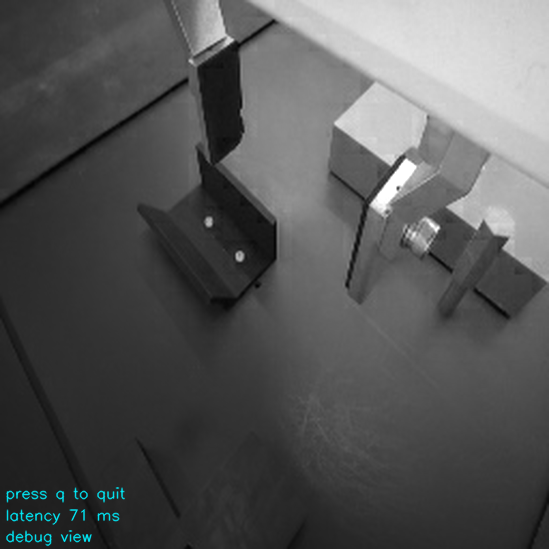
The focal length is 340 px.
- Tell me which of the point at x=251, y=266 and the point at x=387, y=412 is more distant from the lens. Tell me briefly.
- The farther one is the point at x=251, y=266.
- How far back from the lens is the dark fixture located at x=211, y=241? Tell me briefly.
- Looks like 363 mm.
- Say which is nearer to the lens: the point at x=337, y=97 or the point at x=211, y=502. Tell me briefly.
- Going with the point at x=211, y=502.
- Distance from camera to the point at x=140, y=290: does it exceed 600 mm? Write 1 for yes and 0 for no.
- 0
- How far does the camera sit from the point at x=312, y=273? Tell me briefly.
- 353 mm or so.
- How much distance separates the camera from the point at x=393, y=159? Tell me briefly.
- Estimated at 349 mm.
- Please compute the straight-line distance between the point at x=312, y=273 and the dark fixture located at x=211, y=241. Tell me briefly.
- Around 111 mm, point to point.
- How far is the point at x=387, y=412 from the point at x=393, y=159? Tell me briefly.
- 192 mm
